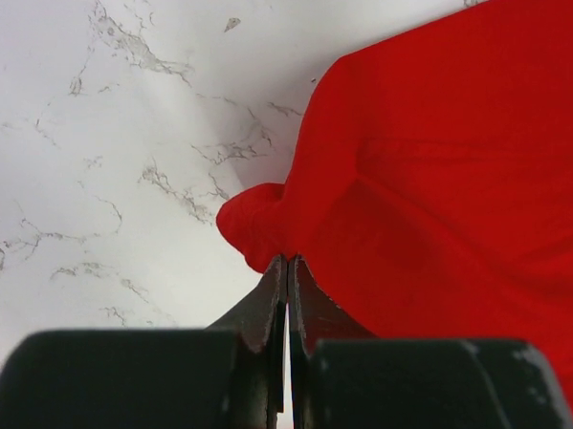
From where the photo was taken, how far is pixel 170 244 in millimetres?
273

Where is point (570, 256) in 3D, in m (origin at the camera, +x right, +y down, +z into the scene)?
(0.205, 0.030, 0.264)

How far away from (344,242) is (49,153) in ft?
0.70

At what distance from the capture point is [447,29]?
233mm

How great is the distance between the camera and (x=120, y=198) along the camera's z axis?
0.872ft

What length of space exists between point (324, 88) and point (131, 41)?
128mm

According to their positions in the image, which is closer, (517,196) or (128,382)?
(128,382)

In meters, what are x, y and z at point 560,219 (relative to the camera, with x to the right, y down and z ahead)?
(0.193, 0.003, 0.259)

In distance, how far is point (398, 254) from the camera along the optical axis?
0.27 metres

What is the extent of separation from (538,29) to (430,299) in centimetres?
19.1

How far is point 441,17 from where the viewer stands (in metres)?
0.23

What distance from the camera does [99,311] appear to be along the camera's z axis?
0.942 ft

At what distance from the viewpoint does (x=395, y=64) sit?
0.785ft

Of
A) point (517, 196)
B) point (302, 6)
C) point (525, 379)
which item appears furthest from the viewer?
point (517, 196)

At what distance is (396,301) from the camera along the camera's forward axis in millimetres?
273

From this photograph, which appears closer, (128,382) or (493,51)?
(128,382)

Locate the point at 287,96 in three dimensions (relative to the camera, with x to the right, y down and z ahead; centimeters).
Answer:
(0.1, -7.7, 24.7)

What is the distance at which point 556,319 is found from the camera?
0.27 m

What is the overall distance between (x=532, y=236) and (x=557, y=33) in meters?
0.13

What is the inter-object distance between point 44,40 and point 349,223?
0.23 meters

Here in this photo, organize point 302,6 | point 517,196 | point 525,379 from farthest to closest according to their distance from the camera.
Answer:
point 517,196, point 302,6, point 525,379

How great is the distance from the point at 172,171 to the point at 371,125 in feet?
0.46

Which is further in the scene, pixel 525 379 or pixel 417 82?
pixel 417 82
